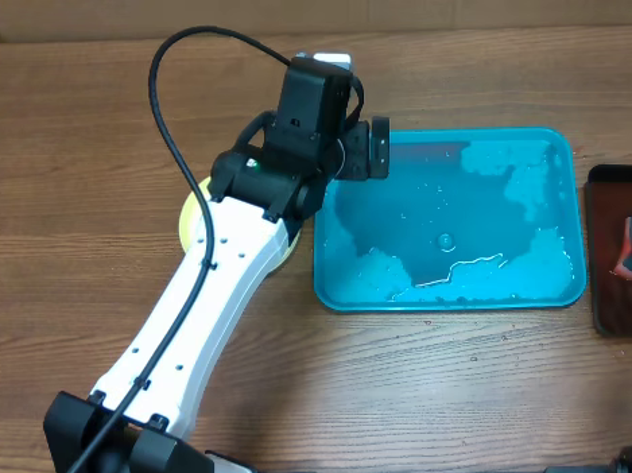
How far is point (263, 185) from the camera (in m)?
0.492
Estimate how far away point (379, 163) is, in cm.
68.8
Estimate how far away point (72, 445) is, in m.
0.404
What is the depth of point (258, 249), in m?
0.472
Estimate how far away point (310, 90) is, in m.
0.524
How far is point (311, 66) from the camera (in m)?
0.537
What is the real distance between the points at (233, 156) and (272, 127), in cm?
5.6
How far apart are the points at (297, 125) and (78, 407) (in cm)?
27.8
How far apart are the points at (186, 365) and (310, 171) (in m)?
0.187
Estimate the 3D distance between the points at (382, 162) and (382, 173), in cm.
1.2
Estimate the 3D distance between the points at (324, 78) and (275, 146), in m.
0.076
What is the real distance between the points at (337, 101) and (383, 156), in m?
0.144
